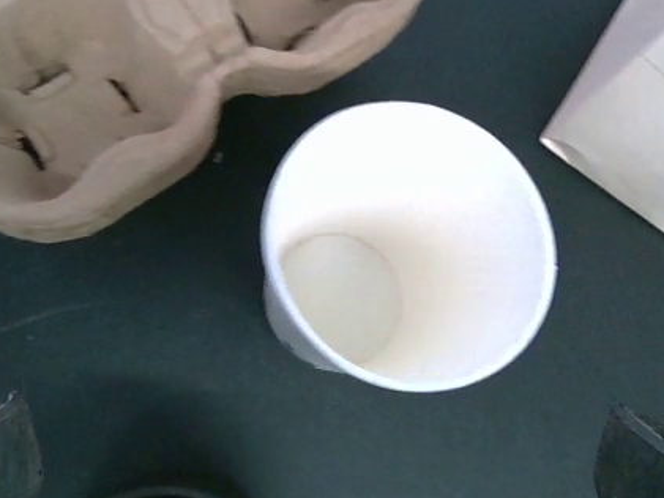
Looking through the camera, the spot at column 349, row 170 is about 0.22 meters away.
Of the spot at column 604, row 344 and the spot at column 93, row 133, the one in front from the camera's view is the spot at column 93, row 133.
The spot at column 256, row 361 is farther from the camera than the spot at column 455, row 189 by 0.06 meters.
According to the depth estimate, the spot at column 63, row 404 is 0.25 meters from the camera.
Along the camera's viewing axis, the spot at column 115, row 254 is 0.27 meters out.
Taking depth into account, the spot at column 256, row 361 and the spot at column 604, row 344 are 0.17 meters apart.
